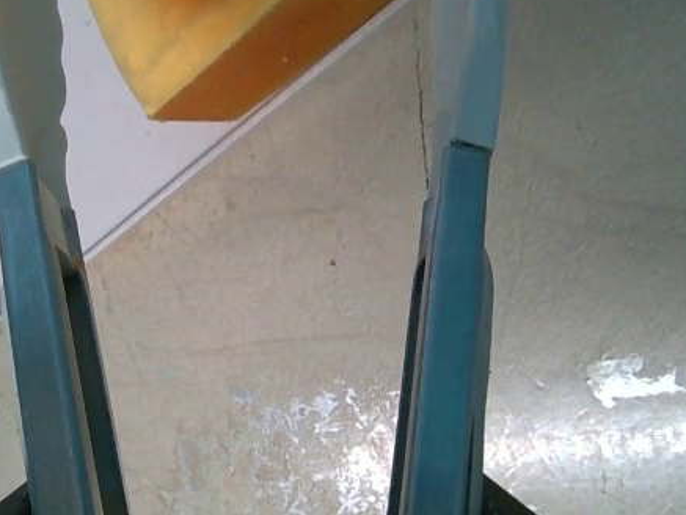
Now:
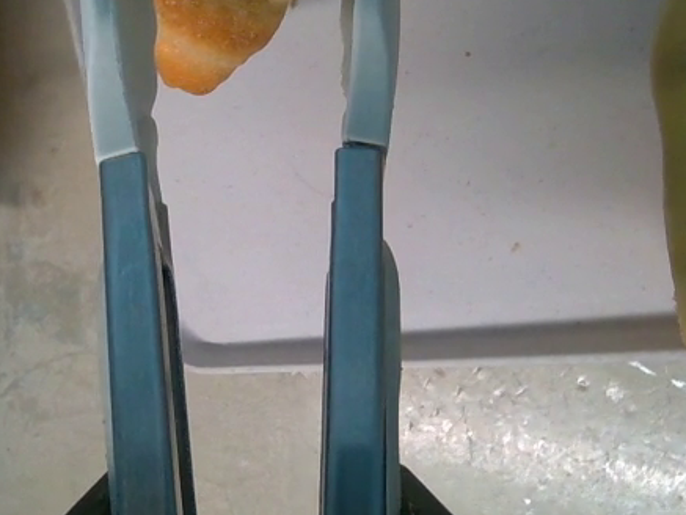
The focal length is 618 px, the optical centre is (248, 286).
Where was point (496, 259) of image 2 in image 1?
[143, 145]
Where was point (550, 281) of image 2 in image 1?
[172, 145]
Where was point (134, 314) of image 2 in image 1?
moved
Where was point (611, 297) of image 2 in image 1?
[201, 138]
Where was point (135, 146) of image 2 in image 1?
moved
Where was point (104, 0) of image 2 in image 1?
moved
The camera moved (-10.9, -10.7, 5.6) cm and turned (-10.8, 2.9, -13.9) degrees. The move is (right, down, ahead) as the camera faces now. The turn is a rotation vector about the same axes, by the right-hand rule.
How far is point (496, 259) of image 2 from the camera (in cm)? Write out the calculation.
Match in image 1: (143, 145)
Lens distortion: small
Without the rotation = (143, 145) rotated by (10.8, -2.9, 13.9) degrees = (157, -13)
Parallax in x = 157 - 496 = -339 px
Pixels from centre = 157 - 248 = -91 px
Depth = (focal length * move right - pixels from centre * move ahead) / parallax = (618 * (-10.9) - (-91) * 5.6) / (-339) = (-6736.2 - (-509.6)) / (-339) = -6226.6 / (-339) = 18.4 cm
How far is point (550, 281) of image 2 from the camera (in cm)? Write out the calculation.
Match in image 1: (172, 145)
Lens distortion: small
Without the rotation = (172, 145) rotated by (10.8, -2.9, 13.9) degrees = (188, -5)
Parallax in x = 188 - 550 = -362 px
Pixels from centre = 188 - 248 = -60 px
Depth = (focal length * move right - pixels from centre * move ahead) / parallax = (618 * (-10.9) - (-60) * 5.6) / (-362) = (-6736.2 - (-336)) / (-362) = -6400.2 / (-362) = 17.7 cm
